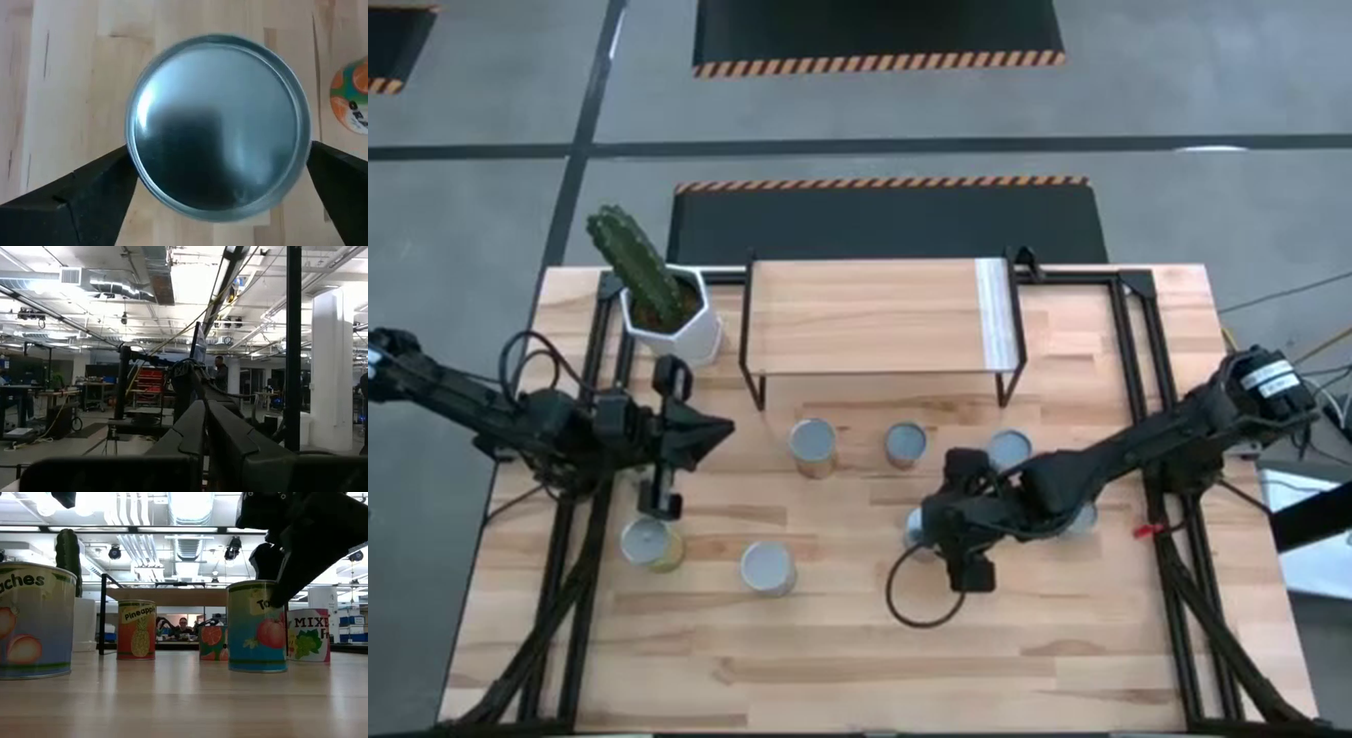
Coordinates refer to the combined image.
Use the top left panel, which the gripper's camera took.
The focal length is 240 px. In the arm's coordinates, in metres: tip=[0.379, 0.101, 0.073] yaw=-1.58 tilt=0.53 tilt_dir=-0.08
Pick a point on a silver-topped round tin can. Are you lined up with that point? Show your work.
Silver-topped round tin can: at (217, 126)
Where the gripper would land: (230, 156)
Gap right in the image ~ -0.007 m
Gap up in the image ~ 0.011 m
Image right, in the arm's axes = (cos(yaw), sin(yaw)) = (cos(-1.58), sin(-1.58)) = (-0.009, -1.000)
Image up, in the arm's axes = (-sin(yaw), cos(yaw)) = (1.000, -0.009)
Move = gap right * image right + gap up * image up = -0.007 * (-0.009, -1.000) + 0.011 * (1.000, -0.009) = (0.011, 0.007) m
Goal = tip + move = (0.379, 0.101) + (0.011, 0.007) = (0.390, 0.108) m
Length of the move = sqrt(0.011**2 + 0.007**2) = 0.013 m
Lined up (within 0.02 m)? 0.013 < 0.02, so yes
